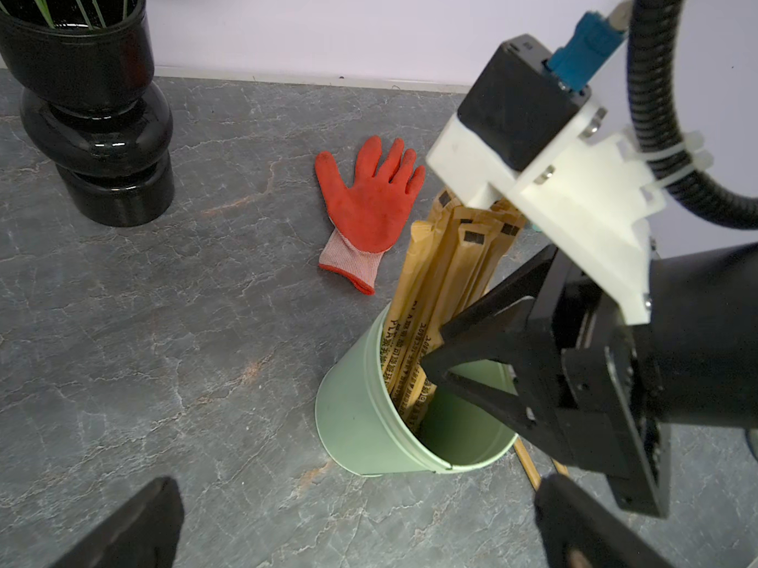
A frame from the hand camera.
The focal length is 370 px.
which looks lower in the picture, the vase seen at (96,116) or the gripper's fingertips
The gripper's fingertips

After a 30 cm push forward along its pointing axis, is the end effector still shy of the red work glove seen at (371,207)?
Yes

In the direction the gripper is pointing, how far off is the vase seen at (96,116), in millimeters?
226

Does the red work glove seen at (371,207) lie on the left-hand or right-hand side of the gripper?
right

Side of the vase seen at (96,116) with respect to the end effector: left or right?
left

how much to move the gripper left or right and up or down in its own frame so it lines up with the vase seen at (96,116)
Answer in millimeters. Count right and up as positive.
[-183, 72]

